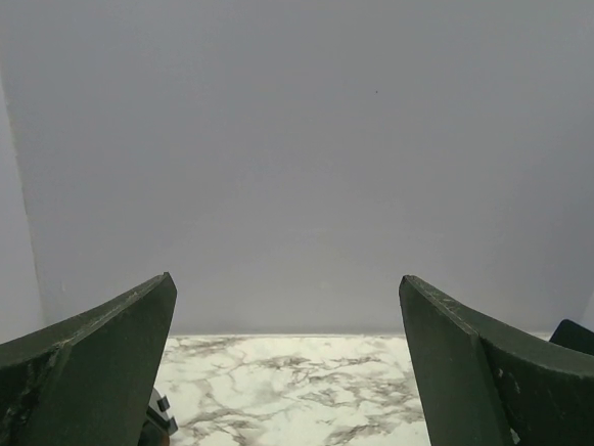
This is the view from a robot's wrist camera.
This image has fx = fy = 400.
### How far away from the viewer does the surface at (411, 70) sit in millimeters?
The estimated depth of the surface at (411, 70) from the camera is 677 millimetres.

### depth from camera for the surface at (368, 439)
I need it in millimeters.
The camera is separated from the surface at (368, 439) by 603 millimetres.

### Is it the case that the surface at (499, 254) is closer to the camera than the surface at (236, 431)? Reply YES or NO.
NO

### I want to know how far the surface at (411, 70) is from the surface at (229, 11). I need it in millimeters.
As the crow flies, the surface at (411, 70) to the surface at (229, 11) is 308 millimetres.

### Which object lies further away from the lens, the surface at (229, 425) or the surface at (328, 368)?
Of the surface at (229, 425) and the surface at (328, 368), the one sitting further away is the surface at (328, 368).

